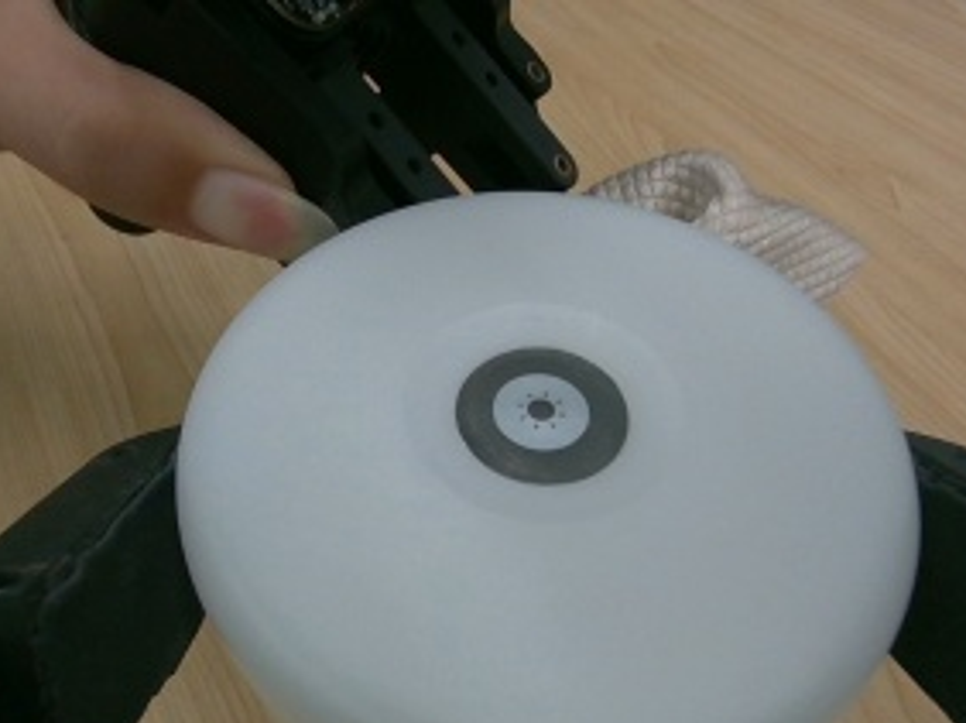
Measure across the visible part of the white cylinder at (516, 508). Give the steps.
True span ≈ 6.7 cm
Endpoints: (179, 508), (912, 508)
Apparent span = 912 - 179 = 733 px
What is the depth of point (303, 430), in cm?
7.1
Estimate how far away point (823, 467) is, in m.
0.068
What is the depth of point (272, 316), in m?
0.080
